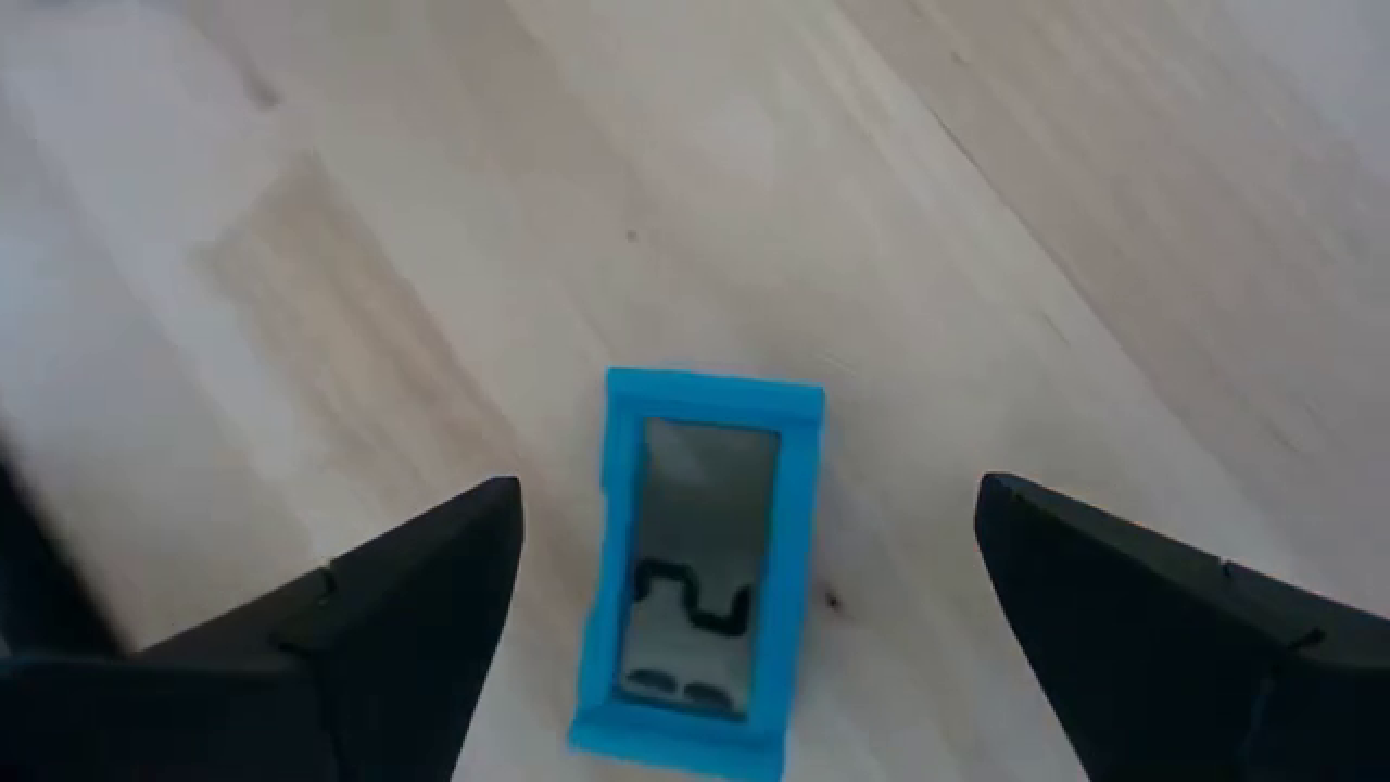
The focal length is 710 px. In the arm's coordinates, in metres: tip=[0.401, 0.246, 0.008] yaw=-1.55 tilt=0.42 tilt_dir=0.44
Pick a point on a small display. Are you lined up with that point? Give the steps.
Small display: pixel (706, 470)
Where the gripper would land: (762, 503)
Offset right in the picture ≈ -0.009 m
Offset up in the picture ≈ 0.005 m
Picture right, in the arm's axes = (cos(yaw), sin(yaw)) = (cos(-1.55), sin(-1.55)) = (0.021, -1.000)
Picture up, in the arm's axes = (-sin(yaw), cos(yaw)) = (1.000, 0.021)
Move = offset right × picture right + offset up × picture up = -0.009 × (0.021, -1.000) + 0.005 × (1.000, 0.021) = (0.005, 0.009) m
Target = tip + move = (0.401, 0.246) + (0.005, 0.009) = (0.406, 0.255) m
Distance to move = √(0.005² + 0.009²) = 0.010 m
Lined up (within 0.02 m)? 0.010 < 0.02, so yes
